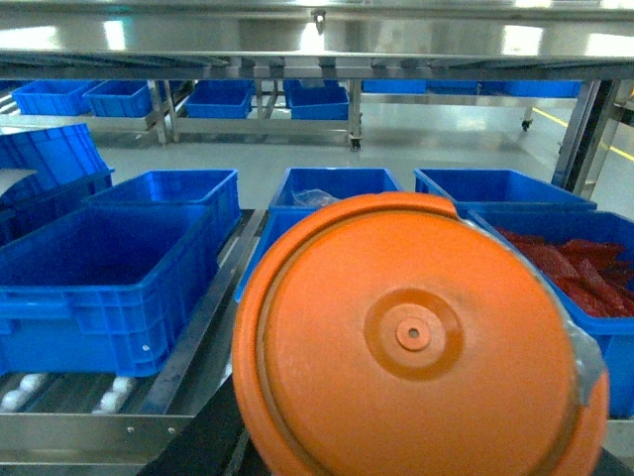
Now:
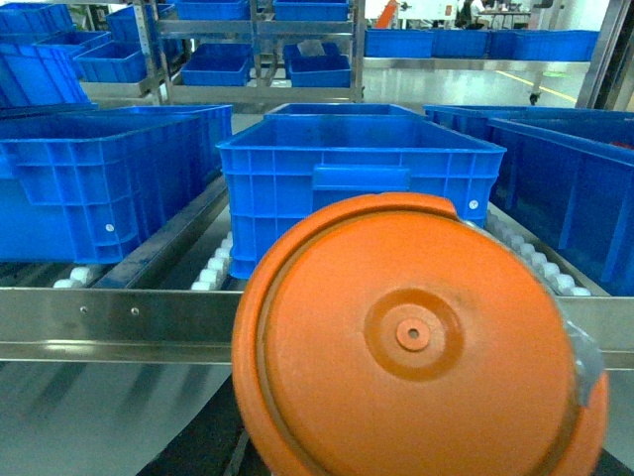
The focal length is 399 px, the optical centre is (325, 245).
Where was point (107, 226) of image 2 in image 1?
[144, 347]
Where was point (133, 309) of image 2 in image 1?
[170, 429]
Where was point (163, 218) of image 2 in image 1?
[184, 316]
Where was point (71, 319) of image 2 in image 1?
[120, 436]
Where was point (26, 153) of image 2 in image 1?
[81, 297]
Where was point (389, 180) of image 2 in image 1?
hidden
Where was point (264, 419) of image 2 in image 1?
on the gripper
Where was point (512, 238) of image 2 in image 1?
hidden
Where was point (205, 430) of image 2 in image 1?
on the gripper
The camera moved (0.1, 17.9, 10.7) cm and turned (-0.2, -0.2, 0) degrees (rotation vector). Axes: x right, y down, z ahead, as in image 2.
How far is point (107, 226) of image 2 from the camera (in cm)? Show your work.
In image 1: (144, 347)
Lens distortion: small
Corrected for the turn = (144, 347) rotated by (0.2, 0.2, 0) degrees = (146, 345)
Shift in y = 345 - 226 = 119 px
Pixels from centre = 345 - 245 = 100 px
Depth = (focal length * move down - pixels from centre * move ahead) / shift = (399 * 17.9 - 100 * 10.7) / 119 = (7142.1 - 1070) / 119 = 6072.1 / 119 = 51.0 cm
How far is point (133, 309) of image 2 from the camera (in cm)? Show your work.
In image 1: (170, 429)
Lens distortion: small
Corrected for the turn = (170, 429) rotated by (0.2, 0.2, 0) degrees = (172, 427)
Shift in y = 427 - 309 = 118 px
Pixels from centre = 427 - 245 = 182 px
Depth = (focal length * move down - pixels from centre * move ahead) / shift = (399 * 17.9 - 182 * 10.7) / 118 = (7142.1 - 1947.4) / 118 = 5194.7 / 118 = 44.0 cm
